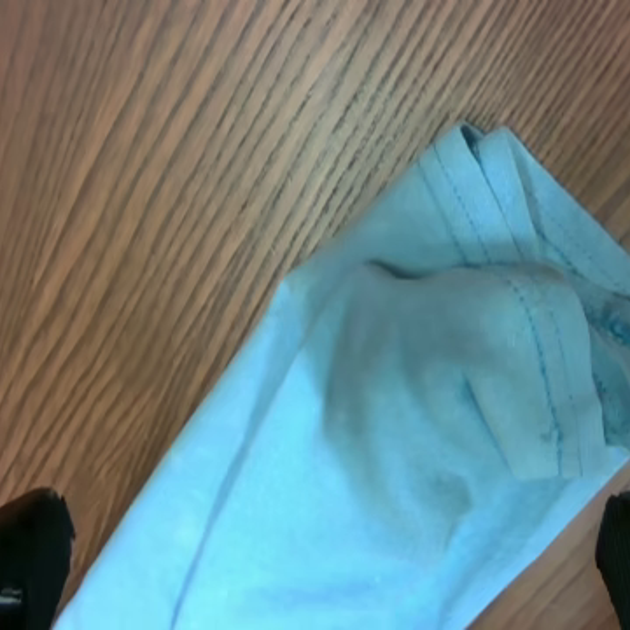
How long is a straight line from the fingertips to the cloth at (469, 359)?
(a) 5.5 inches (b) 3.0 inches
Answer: (b) 3.0 inches
